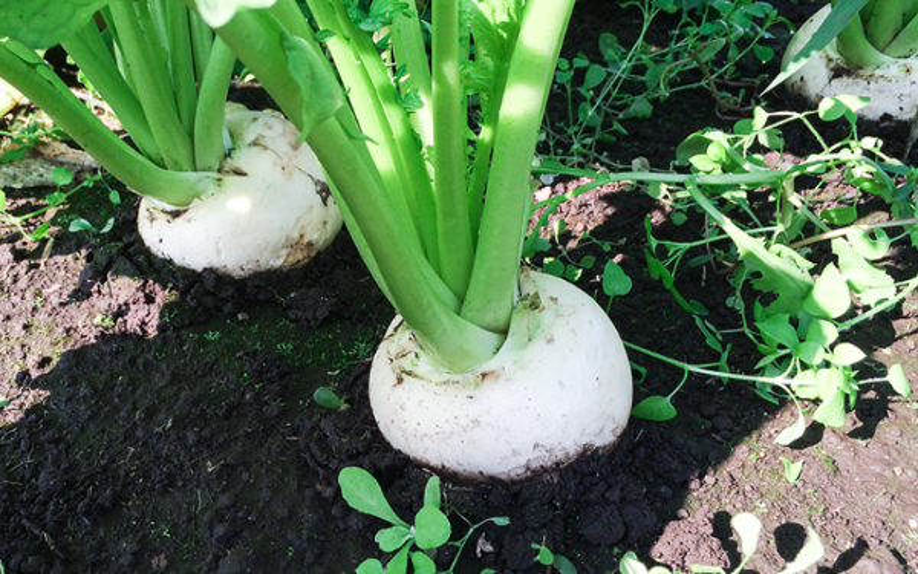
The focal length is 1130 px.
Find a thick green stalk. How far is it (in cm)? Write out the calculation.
Position in the image: (400, 256)
Edges: (320, 124), (470, 369)
Size in the image = sqrt((470 - 320)**2 + (369 - 124)**2) = 287 px
Physical size ~ 10.2 cm
Distance from the camera = focal length * physical size / size in the image = 1130 * 10.2 / 287 = 40.2 cm
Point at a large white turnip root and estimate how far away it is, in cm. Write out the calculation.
Position in the image: (511, 391)
Edges: (380, 424), (628, 360)
Size in the image = sqrt((628 - 380)**2 + (424 - 360)**2) = 256 px
Physical size ~ 10.1 cm
Distance from the camera = focal length * physical size / size in the image = 1130 * 10.1 / 256 = 44.6 cm
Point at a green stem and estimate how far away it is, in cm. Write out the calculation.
Position in the image: (112, 86)
Edges: (77, 32), (161, 163)
Size in the image = sqrt((161 - 77)**2 + (163 - 32)**2) = 156 px
Physical size ~ 7.2 cm
Distance from the camera = focal length * physical size / size in the image = 1130 * 7.2 / 156 = 52.2 cm
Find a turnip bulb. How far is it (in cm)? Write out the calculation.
Position in the image: (250, 205)
Edges: (161, 256), (320, 166)
Size in the image = sqrt((320 - 161)**2 + (256 - 166)**2) = 183 px
Physical size ~ 9.1 cm
Distance from the camera = focal length * physical size / size in the image = 1130 * 9.1 / 183 = 56.2 cm
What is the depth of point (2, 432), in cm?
51.2
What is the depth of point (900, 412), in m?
0.474
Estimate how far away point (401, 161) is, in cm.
44.4
